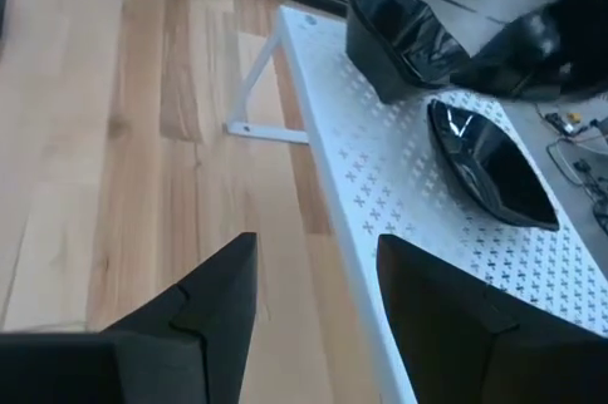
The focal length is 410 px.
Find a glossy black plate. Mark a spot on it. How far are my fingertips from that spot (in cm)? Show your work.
Where the fingertips would meet: at (319, 248), depth ≈ 10.9 cm
Glossy black plate: at (481, 158), depth ≈ 27.7 cm
Ahead = object depth - fingertip depth = 27.7 - 10.9 = 16.8 cm
Right of the fingertips ≈ 12.7 cm
Down from the fingertips ≈ -3.3 cm
Distance = √(ahead² + right² + down²) = √(16.8² + 12.7² + (-3.3)²) = 21.3 cm
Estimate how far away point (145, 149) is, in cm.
34.9
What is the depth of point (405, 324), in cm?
8.8
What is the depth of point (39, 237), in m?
0.275
